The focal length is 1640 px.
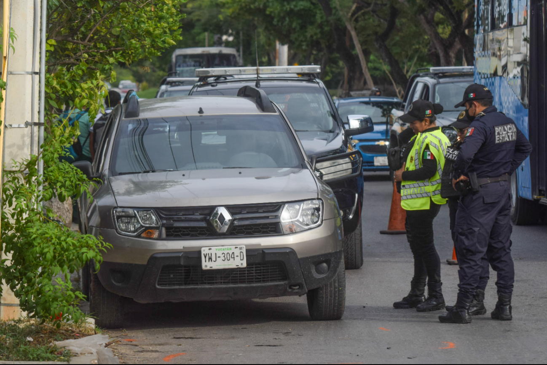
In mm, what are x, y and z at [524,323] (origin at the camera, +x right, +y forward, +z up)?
(1910, 12469, -1070)

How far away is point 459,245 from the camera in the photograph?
12414 mm

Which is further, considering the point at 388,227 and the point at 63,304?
the point at 388,227

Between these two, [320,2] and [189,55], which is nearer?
[320,2]

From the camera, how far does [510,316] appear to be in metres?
12.6

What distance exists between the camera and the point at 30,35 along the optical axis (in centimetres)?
1106

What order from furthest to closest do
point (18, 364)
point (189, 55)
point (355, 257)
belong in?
1. point (189, 55)
2. point (355, 257)
3. point (18, 364)

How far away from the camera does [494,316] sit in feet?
41.8

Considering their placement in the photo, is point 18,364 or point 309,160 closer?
point 18,364

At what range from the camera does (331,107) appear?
18.9 m

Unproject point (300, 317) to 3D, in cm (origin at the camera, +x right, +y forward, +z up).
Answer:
(21, 1295, -107)

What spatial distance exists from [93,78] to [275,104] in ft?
6.55

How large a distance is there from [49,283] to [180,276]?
3.65 ft

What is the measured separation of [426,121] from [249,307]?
2.19m

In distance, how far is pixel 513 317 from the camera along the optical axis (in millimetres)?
12867

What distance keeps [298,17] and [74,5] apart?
5947cm

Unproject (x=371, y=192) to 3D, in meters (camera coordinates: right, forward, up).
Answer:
(1.90, 31.73, -0.19)

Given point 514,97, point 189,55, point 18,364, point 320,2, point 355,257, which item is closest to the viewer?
point 18,364

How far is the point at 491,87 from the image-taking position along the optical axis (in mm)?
23531

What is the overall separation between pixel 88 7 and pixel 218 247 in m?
4.26

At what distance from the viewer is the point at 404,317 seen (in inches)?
512

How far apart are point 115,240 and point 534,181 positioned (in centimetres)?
997

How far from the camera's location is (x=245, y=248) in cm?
1126
